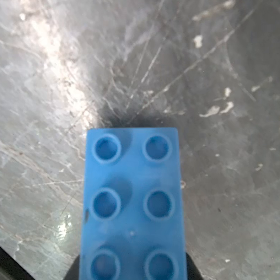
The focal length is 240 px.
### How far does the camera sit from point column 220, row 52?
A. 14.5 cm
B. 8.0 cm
B

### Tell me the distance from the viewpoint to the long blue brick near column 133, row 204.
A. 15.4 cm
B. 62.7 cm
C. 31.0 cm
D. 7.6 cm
D

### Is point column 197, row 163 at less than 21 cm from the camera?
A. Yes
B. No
A

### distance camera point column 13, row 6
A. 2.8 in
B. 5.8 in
A

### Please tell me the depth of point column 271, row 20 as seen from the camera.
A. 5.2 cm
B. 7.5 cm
B

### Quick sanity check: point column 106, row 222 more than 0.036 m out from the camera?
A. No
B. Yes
B

